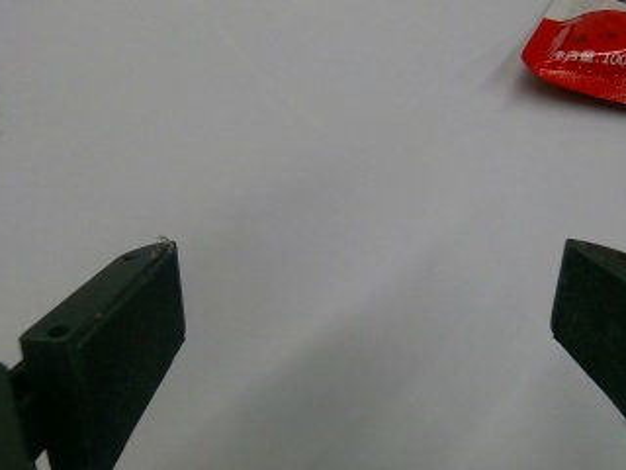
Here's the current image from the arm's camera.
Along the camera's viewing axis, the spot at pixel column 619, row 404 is 77 millimeters out.
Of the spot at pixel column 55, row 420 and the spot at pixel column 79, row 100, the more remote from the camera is the spot at pixel column 79, row 100.
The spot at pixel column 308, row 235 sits 170 millimeters from the camera.
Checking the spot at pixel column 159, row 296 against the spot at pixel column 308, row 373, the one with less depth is the spot at pixel column 159, row 296.
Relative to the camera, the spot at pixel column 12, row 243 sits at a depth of 180 millimeters.
